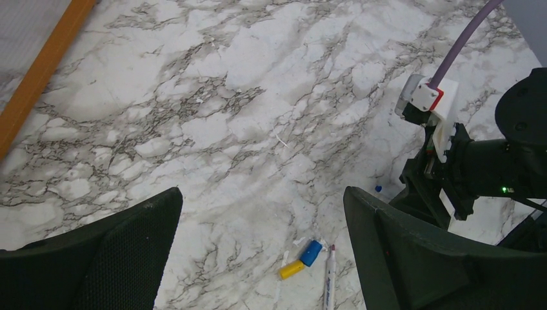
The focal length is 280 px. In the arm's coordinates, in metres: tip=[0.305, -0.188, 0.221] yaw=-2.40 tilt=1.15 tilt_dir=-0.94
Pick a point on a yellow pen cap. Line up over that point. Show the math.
Yellow pen cap: at (291, 268)
Spot straight below the gripper: (228, 215)
Error right in the image: about 0.079 m
Error up in the image: about -0.064 m
Image right, in the arm's axes = (cos(yaw), sin(yaw)) = (cos(-2.40), sin(-2.40)) = (-0.737, -0.675)
Image up, in the arm's axes = (-sin(yaw), cos(yaw)) = (0.675, -0.737)
Move = error right * image right + error up * image up = 0.079 * (-0.737, -0.675) + (-0.064) * (0.675, -0.737) = (-0.101, -0.006) m
Target = tip + move = (0.305, -0.188) + (-0.101, -0.006) = (0.204, -0.194) m
Distance to move = sqrt((-0.101)^2 + (-0.006)^2) = 0.101 m
Already lined up (within 0.02 m)? 0.101 >= 0.02, so no
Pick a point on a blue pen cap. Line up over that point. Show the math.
Blue pen cap: at (311, 252)
Spot straight below the gripper: (228, 215)
Error right in the image: about 0.103 m
Error up in the image: about -0.046 m
Image right, in the arm's axes = (cos(yaw), sin(yaw)) = (cos(-2.40), sin(-2.40)) = (-0.737, -0.675)
Image up, in the arm's axes = (-sin(yaw), cos(yaw)) = (0.675, -0.737)
Move = error right * image right + error up * image up = 0.103 * (-0.737, -0.675) + (-0.046) * (0.675, -0.737) = (-0.107, -0.036) m
Target = tip + move = (0.305, -0.188) + (-0.107, -0.036) = (0.198, -0.224) m
Distance to move = sqrt((-0.107)^2 + (-0.036)^2) = 0.113 m
Already lined up (within 0.02 m)? 0.113 >= 0.02, so no
